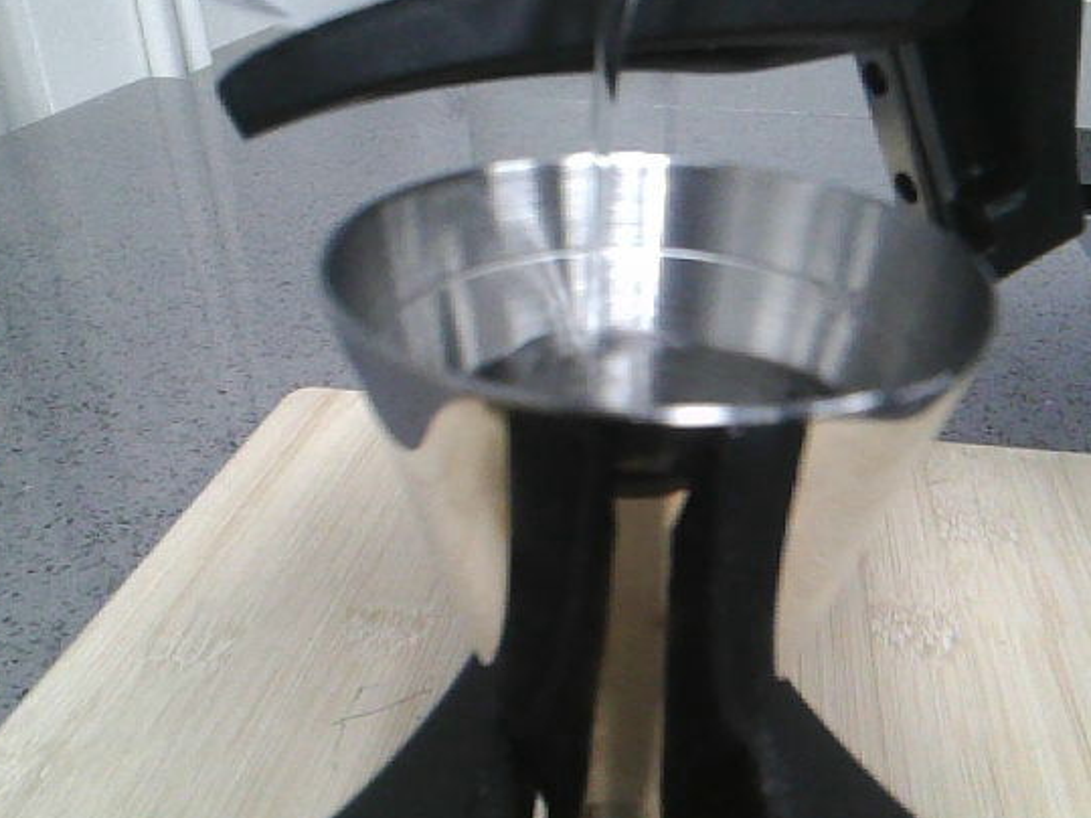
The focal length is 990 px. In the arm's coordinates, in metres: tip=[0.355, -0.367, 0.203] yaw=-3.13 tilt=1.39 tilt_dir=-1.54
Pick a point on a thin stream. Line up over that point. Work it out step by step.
Thin stream: at (612, 79)
Spot straight below the gripper: (619, 686)
Gap right in the picture ≈ 0.000 m
Gap up in the picture ≈ 0.023 m
Picture right, in the arm's axes = (cos(yaw), sin(yaw)) = (cos(-3.13), sin(-3.13)) = (-1.000, -0.012)
Picture up, in the arm's axes = (-sin(yaw), cos(yaw)) = (0.012, -1.000)
Move = gap right × picture right + gap up × picture up = 0.000 × (-1.000, -0.012) + 0.023 × (0.012, -1.000) = (0.000, -0.023) m
Goal = tip + move = (0.355, -0.367) + (0.000, -0.023) = (0.355, -0.390) m
Distance to move = √(0.000² + (-0.023)²) = 0.023 m
Lined up already (within 0.02 m)? 0.023 ≥ 0.02, so no
